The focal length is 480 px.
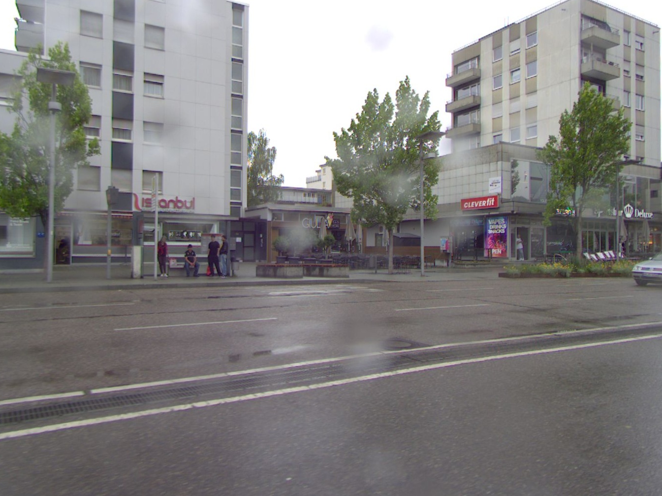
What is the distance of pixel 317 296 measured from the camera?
484 inches

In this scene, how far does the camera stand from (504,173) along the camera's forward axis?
34320mm

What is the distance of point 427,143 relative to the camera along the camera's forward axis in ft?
79.0

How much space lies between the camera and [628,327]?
345 inches

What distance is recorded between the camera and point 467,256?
32956 millimetres

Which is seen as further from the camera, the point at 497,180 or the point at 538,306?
the point at 497,180

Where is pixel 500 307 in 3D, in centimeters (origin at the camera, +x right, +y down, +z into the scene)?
(360, 123, 1083)

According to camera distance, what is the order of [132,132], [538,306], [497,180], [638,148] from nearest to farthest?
1. [538,306]
2. [132,132]
3. [497,180]
4. [638,148]

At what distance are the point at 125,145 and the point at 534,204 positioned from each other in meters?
26.9

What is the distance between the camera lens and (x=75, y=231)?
25.3 m

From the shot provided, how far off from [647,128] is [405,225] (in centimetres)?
3032

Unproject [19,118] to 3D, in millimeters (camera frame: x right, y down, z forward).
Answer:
(-10925, -4381, 15928)

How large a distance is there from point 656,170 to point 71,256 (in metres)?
47.1

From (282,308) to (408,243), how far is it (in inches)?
1023

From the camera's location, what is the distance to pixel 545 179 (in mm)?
32590

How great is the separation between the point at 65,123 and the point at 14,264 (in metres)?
7.21

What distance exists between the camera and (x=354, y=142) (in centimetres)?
2307

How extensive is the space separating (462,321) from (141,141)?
23625 mm

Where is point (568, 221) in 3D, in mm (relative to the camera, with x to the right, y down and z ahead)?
(15071, -1628, 32778)

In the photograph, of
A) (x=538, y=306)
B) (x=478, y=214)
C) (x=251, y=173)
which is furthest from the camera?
(x=251, y=173)

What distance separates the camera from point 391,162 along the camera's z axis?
74.2ft

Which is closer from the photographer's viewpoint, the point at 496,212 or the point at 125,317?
the point at 125,317

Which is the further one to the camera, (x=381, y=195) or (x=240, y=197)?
(x=240, y=197)
